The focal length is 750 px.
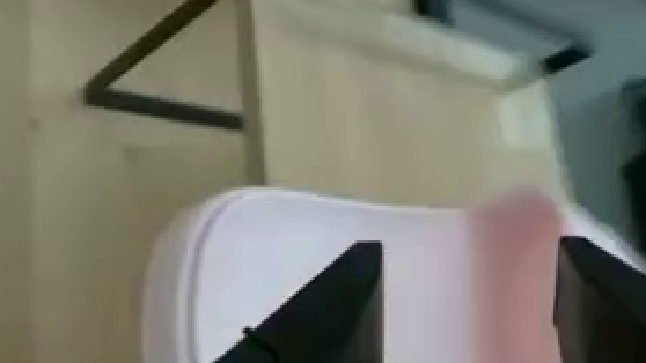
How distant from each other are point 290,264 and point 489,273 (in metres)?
0.087

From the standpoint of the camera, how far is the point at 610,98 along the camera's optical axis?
8.729 feet

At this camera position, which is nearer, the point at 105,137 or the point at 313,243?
the point at 313,243

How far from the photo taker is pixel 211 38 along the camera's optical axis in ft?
1.501

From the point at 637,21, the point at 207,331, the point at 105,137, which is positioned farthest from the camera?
the point at 637,21

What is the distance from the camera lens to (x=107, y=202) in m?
0.387

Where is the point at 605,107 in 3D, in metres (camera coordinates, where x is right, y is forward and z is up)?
(1.030, 2.630, 0.269)

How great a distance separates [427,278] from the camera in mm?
260

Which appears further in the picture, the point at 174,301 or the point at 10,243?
the point at 10,243

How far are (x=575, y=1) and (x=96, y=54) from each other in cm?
261.5

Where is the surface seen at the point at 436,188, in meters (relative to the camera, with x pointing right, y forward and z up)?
(0.051, 0.328, -0.003)

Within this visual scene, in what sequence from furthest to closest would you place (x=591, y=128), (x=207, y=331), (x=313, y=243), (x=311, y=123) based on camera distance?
(x=591, y=128), (x=311, y=123), (x=313, y=243), (x=207, y=331)

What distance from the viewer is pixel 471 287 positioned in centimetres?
27.3

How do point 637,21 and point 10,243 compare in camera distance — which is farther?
point 637,21

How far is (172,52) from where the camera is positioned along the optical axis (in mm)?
436

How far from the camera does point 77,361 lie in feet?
1.169

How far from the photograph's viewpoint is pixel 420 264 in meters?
0.258

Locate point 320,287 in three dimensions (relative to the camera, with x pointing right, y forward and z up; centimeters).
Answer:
(0.0, 8.8, -1.2)

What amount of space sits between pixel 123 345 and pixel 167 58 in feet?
0.528

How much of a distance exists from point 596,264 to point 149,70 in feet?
1.194

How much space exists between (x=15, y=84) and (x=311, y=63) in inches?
6.31

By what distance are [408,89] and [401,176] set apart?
45 mm

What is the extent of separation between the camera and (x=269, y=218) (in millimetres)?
231
